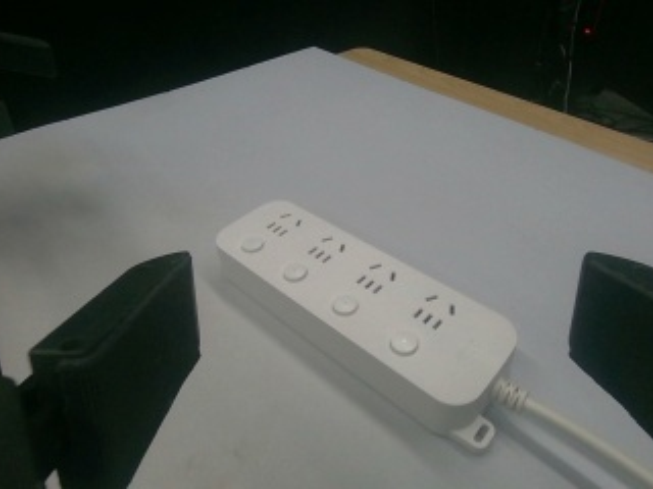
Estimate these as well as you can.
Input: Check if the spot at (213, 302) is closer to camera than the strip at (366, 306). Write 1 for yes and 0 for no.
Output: 0
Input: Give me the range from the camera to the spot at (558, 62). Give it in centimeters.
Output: 192.1 cm
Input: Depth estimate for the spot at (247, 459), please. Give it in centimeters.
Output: 22.4 cm
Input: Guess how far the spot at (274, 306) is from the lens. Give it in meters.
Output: 0.287 m
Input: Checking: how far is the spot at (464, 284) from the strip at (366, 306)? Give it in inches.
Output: 3.6 in
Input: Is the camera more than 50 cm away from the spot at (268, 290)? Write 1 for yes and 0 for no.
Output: 0
